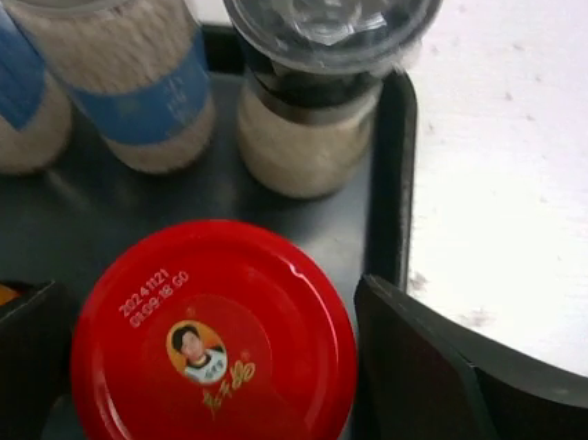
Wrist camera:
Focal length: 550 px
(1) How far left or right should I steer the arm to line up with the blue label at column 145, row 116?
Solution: Left by 1.0 inches
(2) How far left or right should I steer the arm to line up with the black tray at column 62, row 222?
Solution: Left by 3.1 inches
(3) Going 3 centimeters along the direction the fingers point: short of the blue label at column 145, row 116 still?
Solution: Yep
